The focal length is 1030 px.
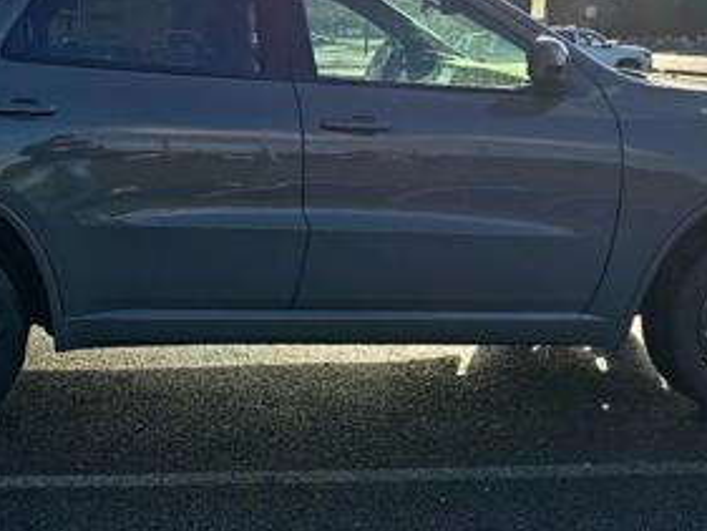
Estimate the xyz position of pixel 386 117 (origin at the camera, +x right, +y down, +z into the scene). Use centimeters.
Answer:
(12, -56, 389)

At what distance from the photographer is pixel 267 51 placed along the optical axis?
3874mm

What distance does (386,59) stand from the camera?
3.98 meters

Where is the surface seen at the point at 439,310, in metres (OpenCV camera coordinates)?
(0.33, 0.17, 4.13)

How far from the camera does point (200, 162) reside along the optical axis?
3753mm

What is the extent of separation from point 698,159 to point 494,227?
0.85 m

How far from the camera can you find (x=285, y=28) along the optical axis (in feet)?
12.8

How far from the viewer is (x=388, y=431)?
4304 millimetres

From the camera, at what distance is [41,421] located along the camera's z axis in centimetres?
419

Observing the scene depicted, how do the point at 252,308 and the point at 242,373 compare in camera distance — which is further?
the point at 242,373

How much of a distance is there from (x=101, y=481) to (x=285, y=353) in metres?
1.71

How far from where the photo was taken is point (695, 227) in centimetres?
436

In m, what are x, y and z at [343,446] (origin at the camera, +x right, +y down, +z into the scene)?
(-0.05, 0.71, 4.13)

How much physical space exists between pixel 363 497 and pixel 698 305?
1643 mm

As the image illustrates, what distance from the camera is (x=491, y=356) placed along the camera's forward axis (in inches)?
210

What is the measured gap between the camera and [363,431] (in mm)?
4288

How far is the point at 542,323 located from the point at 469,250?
45 cm

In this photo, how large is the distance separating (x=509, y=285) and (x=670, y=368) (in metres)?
0.84

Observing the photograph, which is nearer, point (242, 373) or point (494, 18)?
point (494, 18)

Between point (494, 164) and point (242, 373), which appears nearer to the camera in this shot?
point (494, 164)

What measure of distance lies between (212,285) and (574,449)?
1.57 metres
